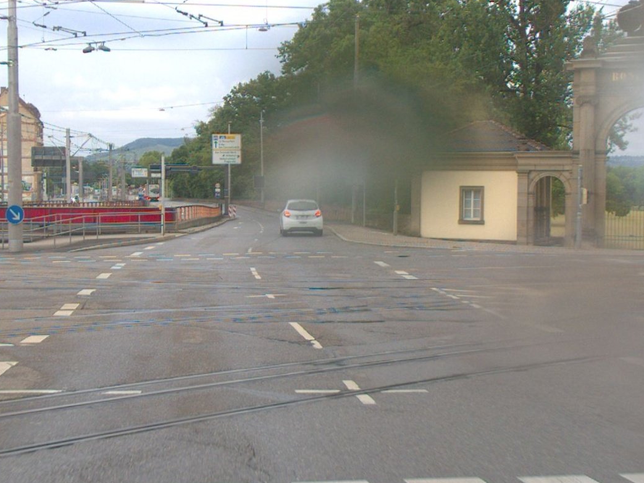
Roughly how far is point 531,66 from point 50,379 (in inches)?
2506

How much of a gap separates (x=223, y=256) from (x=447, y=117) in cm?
3079

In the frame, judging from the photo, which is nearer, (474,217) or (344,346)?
(344,346)

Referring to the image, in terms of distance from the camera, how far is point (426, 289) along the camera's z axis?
1911 cm

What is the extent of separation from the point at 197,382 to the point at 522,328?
5983 mm

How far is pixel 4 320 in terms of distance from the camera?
1392 centimetres

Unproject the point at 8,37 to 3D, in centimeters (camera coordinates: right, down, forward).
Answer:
(-1000, -619, 3119)

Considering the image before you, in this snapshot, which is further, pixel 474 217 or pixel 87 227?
pixel 474 217

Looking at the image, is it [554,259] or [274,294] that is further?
[554,259]

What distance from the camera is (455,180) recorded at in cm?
4968

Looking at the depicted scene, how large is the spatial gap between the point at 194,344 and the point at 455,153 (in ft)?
128

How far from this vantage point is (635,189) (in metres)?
45.7

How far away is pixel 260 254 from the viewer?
2771 centimetres

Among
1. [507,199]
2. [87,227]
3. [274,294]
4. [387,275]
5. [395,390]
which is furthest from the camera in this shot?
[507,199]

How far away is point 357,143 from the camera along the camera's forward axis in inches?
2209

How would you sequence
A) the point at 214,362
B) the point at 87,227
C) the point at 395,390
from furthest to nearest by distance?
1. the point at 87,227
2. the point at 214,362
3. the point at 395,390

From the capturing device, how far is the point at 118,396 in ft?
27.3

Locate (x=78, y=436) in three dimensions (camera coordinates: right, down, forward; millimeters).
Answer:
(-1684, 1286, 6839)

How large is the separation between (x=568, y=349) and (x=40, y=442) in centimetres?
687

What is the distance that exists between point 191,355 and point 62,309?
544 centimetres

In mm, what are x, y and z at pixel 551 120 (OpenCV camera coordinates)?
(14671, -7428, 64706)

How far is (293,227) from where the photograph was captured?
40.7 m

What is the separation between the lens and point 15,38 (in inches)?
1235
